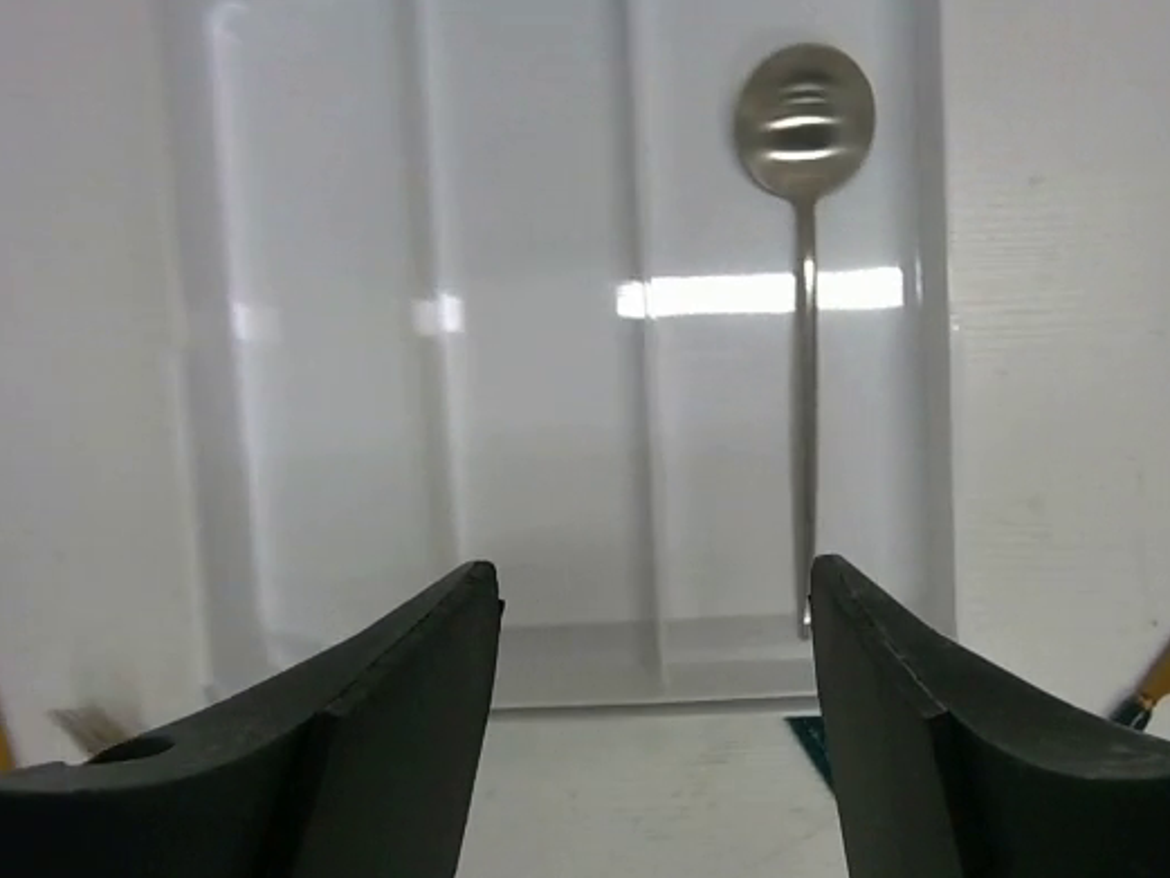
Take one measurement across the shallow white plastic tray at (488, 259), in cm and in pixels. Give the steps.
Actual span ≈ 28.1 cm
Edge pixels: (191, 326), (943, 301)
Apparent span = √((943 − 191)² + (326 − 301)²) = 752 px
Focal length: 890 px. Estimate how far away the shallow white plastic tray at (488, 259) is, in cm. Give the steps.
Depth = focal length × actual span / apparent span = 890 × 28.1 / 752 = 33.3 cm
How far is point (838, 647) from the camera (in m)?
0.121
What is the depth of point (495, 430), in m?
0.333
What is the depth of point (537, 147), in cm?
32.3
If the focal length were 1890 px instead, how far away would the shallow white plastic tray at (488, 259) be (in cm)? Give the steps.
Depth = focal length × actual span / apparent span = 1890 × 28.1 / 752 = 70.6 cm
